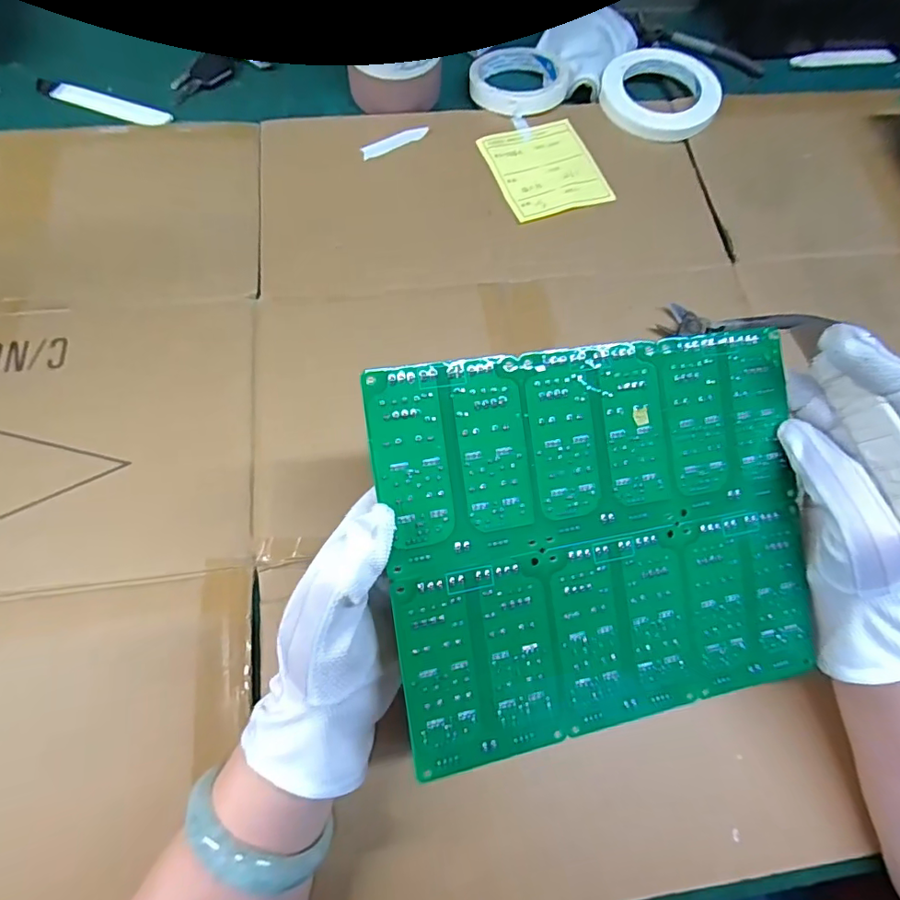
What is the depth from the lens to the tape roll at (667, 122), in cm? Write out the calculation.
Opposite edges: (598, 95), (722, 95)
Physical span parallel to the image plane ≈ 12.0 cm
Span in the image = 722 - 598 = 124 px
Focal length ≈ 510 px
Depth = focal length · physical span / span in the image = 510 · 12.0 / 124 = 49.4 cm
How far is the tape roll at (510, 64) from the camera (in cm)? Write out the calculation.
Opposite edges: (469, 82), (568, 82)
Physical span parallel to the image plane ≈ 9.6 cm
Span in the image = 568 - 469 = 99 px
Depth = focal length · physical span / span in the image = 510 · 9.6 / 99 = 49.5 cm
